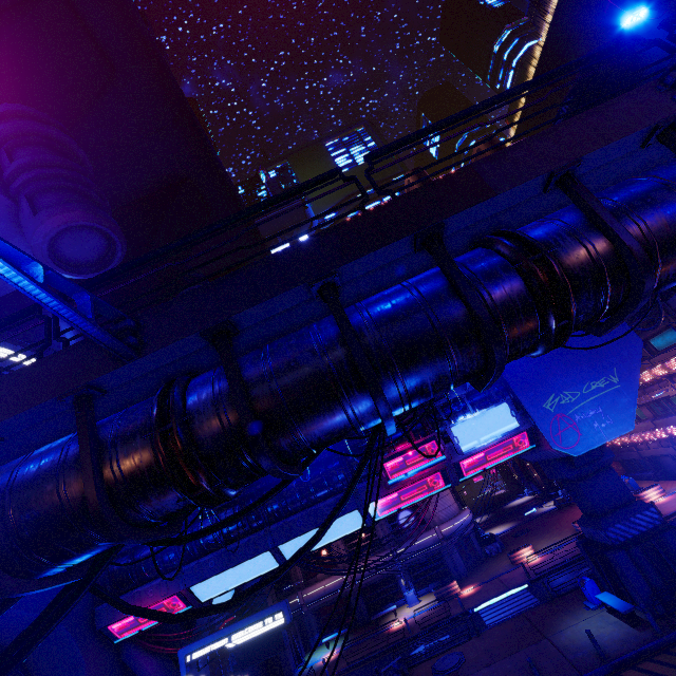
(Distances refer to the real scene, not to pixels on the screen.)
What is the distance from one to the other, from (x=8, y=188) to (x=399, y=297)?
3461 centimetres

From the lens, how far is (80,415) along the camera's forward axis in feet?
13.9

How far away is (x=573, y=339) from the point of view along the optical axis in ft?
61.2

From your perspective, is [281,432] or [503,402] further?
[503,402]

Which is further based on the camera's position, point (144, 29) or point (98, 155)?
point (98, 155)

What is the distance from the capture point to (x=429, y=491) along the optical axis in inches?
706

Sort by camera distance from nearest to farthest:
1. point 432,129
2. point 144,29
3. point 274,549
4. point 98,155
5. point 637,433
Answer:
point 432,129 → point 274,549 → point 637,433 → point 144,29 → point 98,155

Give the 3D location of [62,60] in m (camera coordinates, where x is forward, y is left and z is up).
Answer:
(38.19, 31.09, 31.33)

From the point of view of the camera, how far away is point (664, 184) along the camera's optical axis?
14.4 ft

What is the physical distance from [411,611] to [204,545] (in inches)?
871

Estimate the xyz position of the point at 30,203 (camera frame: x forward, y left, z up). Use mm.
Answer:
(24234, 22076, 9656)

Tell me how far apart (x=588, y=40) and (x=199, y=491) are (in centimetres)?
11022

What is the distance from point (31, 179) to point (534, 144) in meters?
33.3

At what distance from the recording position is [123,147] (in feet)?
169

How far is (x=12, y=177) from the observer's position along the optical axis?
1008 inches

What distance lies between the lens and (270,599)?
3134 centimetres

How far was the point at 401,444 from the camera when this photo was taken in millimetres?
18391

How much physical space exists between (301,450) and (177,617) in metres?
3.41

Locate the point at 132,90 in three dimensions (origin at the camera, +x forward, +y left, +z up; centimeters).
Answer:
(4631, 2815, 3394)

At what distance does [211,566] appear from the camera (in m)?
17.5

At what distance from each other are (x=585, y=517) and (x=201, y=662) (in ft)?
79.5

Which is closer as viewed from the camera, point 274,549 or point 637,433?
point 274,549

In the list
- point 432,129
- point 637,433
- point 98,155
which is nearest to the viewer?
point 432,129
